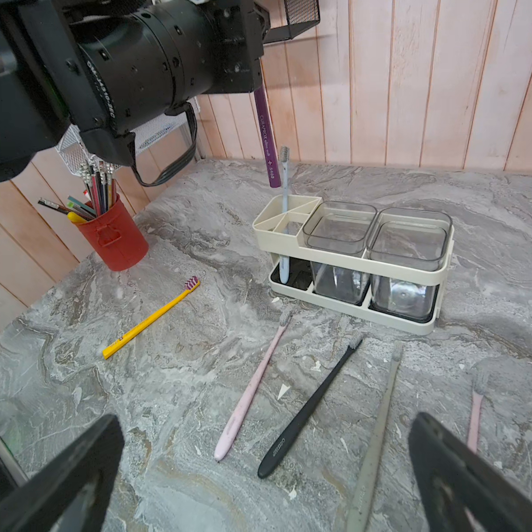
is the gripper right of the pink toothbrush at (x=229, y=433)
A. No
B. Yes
B.
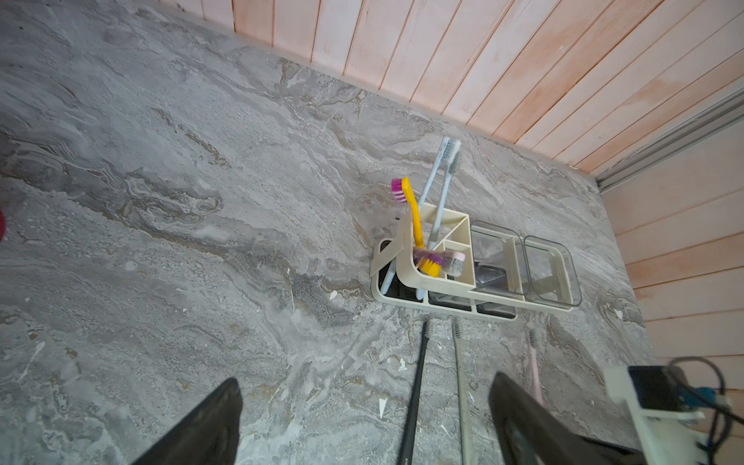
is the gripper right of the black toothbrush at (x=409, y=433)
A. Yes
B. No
B.
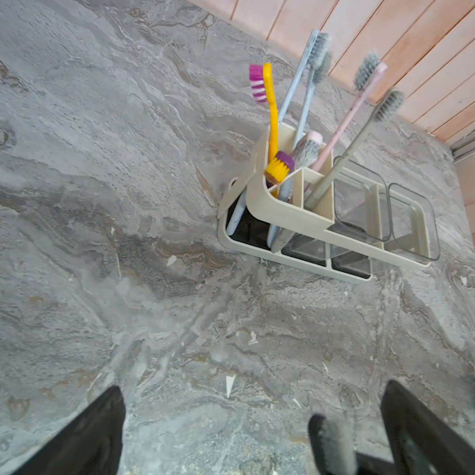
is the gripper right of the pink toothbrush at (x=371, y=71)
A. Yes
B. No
B.
